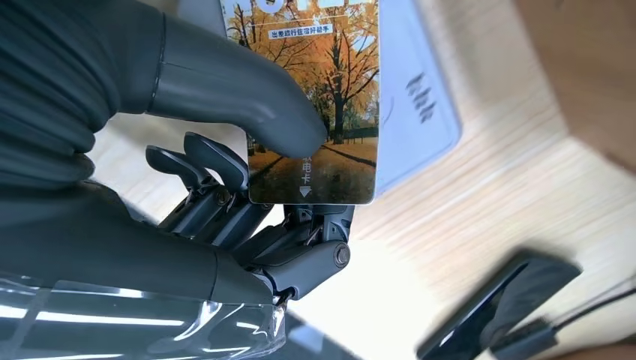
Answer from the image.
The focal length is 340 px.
Operator: Need the farther of the spot at x=495, y=304 and the spot at x=310, y=217 from the camera.
Robot: The spot at x=495, y=304.
Operator: Need the farther of the spot at x=507, y=340 and the spot at x=515, y=281 from the camera.
Robot: The spot at x=507, y=340.
Operator: What distance separates the spot at x=594, y=160 from the camera (millimetres)?
Robot: Approximately 298 mm.
